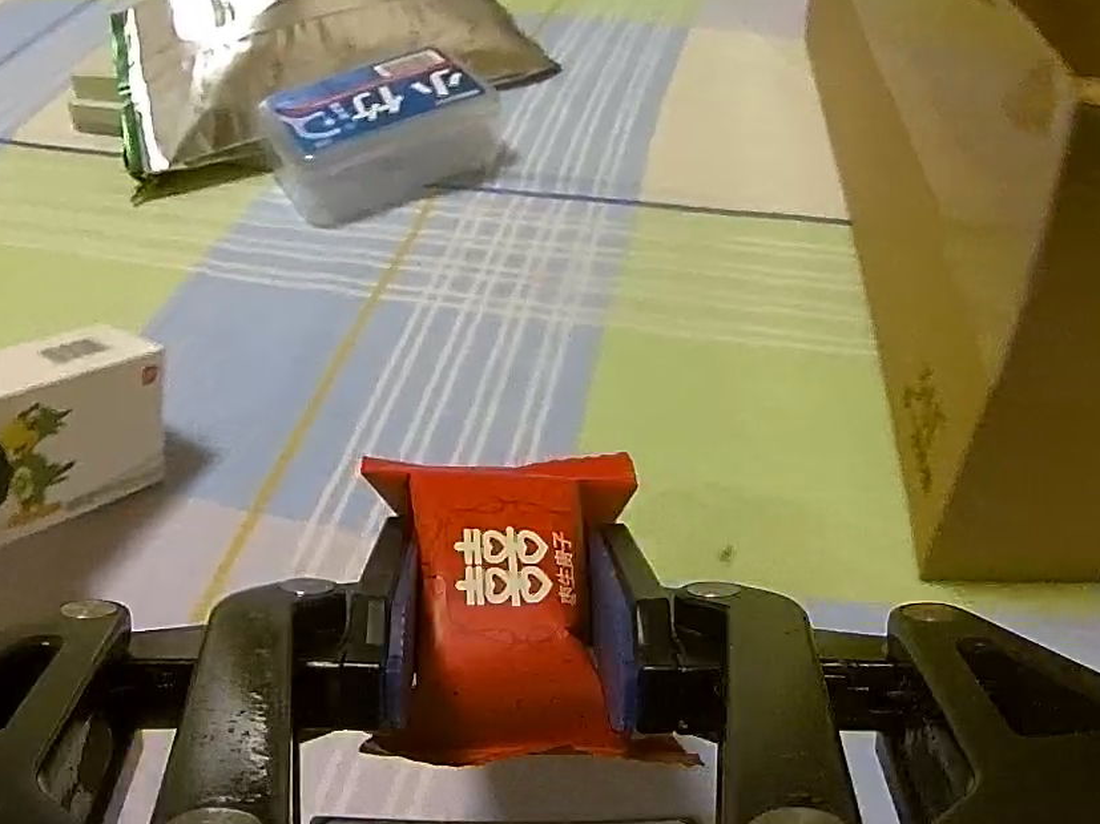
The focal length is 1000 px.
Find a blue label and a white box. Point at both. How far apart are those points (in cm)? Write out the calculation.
Blue label: pixel (333, 110), depth ≈ 36.6 cm
White box: pixel (67, 406), depth ≈ 21.8 cm
Gap in the image plane ≈ 10.4 cm
Depth gap = 36.6 - 21.8 = 14.8 cm
Straight-line distance = sqrt(gap in the image plane^2 + depth gap^2) = sqrt(10.4^2 + 14.8^2) = 18.1 cm
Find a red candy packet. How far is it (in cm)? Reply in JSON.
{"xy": [510, 681], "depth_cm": 11.8}
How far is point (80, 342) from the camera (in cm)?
23.6
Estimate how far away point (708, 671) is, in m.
0.095
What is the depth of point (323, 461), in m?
0.265
